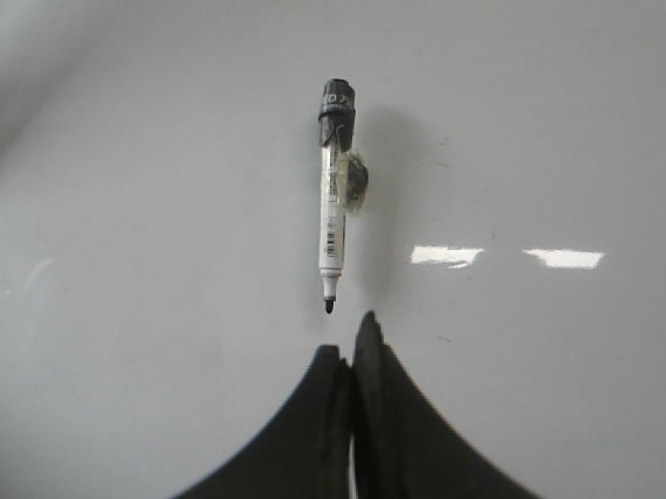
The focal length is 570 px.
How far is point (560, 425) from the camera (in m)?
0.34
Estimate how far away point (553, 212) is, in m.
0.35
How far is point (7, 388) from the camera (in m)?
0.35
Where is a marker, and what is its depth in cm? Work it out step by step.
Location: (336, 110)
Edges: (336, 80), (336, 284)
Span in pixels = 284 - 80 = 204 px
Physical span ≈ 11.1 cm
Distance from the camera = focal length * physical span / span in pixels = 570 * 11.1 / 204 = 31.0 cm
